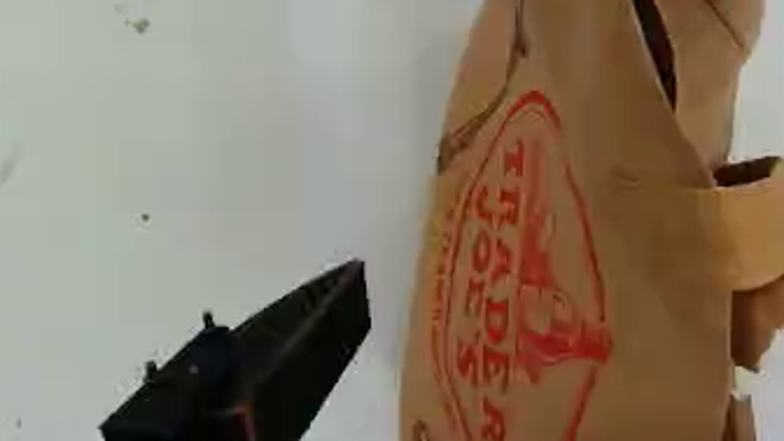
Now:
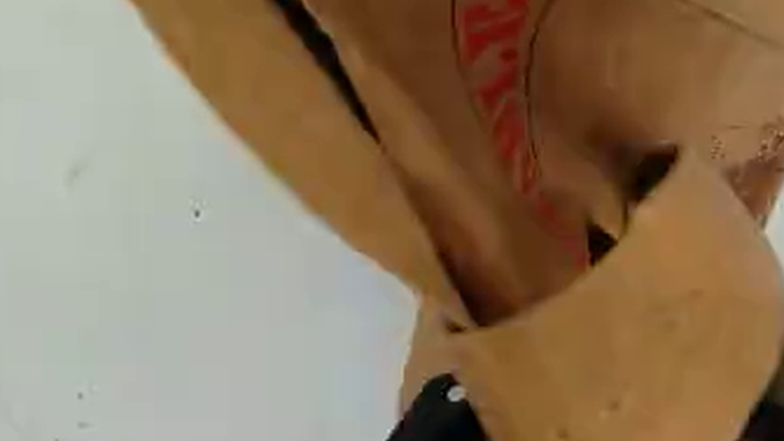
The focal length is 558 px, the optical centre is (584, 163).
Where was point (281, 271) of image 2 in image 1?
[245, 281]
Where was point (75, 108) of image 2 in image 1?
[6, 89]
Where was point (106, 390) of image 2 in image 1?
[48, 414]
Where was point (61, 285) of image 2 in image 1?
out of view
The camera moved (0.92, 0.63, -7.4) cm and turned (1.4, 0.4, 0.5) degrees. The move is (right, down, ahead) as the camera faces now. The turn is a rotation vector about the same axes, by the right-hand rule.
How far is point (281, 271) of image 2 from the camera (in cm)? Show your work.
Same point in image 1: (245, 281)
Lens distortion: small
With the camera's turn undone = (245, 281) rotated by (-1.4, -0.4, -0.5) degrees = (239, 299)
Shift in x = 239 - 281 = -42 px
Pixels from centre = 239 - 584 = -345 px
Depth = (focal length * move right - pixels from centre * move ahead) / shift = (558 * 0.92 - (-345) * (-7.4)) / (-42) = (513.36 - 2553) / (-42) = -2039.64 / (-42) = 48.6 cm
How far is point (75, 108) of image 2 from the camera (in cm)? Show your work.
Same point in image 1: (6, 89)
Lens distortion: too large to triangulate
Estimated depth ≈ 47.1 cm
